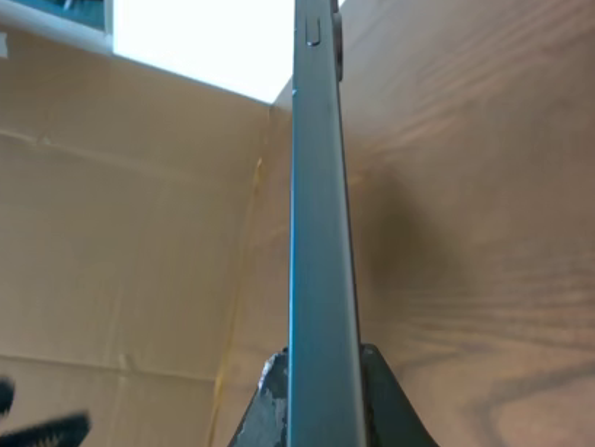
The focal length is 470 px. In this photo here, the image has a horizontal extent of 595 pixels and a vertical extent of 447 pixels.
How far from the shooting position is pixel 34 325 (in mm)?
799

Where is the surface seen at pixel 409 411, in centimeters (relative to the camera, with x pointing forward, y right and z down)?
(6.8, 1.6, 2.7)

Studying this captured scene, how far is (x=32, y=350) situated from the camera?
31.21 inches

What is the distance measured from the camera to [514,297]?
0.908ft

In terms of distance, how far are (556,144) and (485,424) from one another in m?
0.17

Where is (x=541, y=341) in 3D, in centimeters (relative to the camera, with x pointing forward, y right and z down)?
(25.1, 13.2, 6.4)

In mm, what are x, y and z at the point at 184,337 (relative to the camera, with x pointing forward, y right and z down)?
(887, -211, 211)

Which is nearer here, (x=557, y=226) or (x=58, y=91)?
(x=557, y=226)

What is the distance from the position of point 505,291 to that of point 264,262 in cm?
55.3

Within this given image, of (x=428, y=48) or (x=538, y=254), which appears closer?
(x=538, y=254)

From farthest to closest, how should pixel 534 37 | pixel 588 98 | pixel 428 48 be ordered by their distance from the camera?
pixel 428 48 → pixel 534 37 → pixel 588 98

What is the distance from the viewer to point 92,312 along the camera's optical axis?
0.84m

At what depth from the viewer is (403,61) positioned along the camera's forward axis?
1.609ft

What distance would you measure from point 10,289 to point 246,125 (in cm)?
53.6

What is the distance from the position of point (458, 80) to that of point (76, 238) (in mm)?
717

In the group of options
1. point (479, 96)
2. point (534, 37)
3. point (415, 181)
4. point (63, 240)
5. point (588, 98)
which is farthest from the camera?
point (63, 240)

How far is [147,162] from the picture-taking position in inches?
36.42

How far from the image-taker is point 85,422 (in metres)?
0.33

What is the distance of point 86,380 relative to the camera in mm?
813

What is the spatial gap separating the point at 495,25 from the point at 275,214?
0.51m

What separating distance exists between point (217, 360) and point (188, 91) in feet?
1.79

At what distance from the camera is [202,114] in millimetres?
988

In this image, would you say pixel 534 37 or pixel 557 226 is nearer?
pixel 557 226
